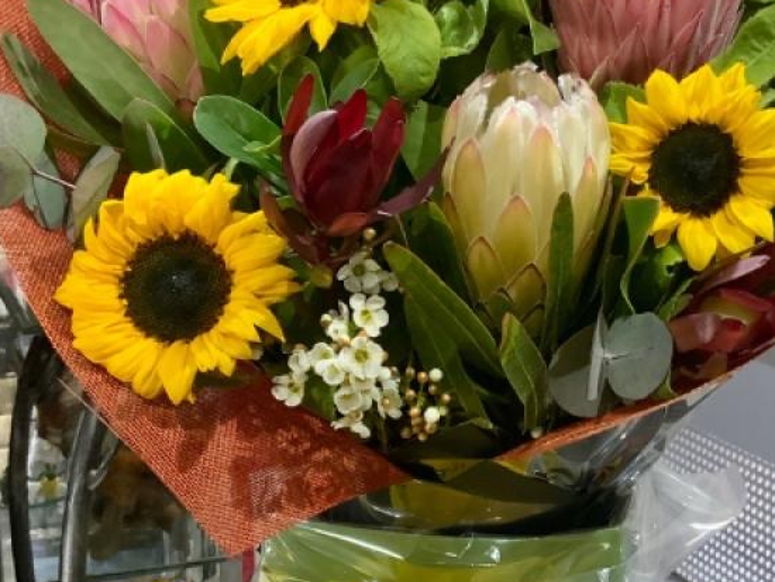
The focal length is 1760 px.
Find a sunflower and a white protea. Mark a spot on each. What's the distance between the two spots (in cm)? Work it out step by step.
Sunflower: at (175, 282), depth: about 78.9 cm
White protea: at (523, 182), depth: about 78.0 cm
Offset in the image plane: about 16.3 cm
Depth offset = 78.9 - 78.0 = 0.9 cm
Distance = sqrt(offset in the image plane^2 + depth offset^2) = sqrt(16.3^2 + 0.9^2) = 16.3 cm
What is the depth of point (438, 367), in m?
0.83
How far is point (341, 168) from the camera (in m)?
0.75
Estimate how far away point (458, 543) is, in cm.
89.7
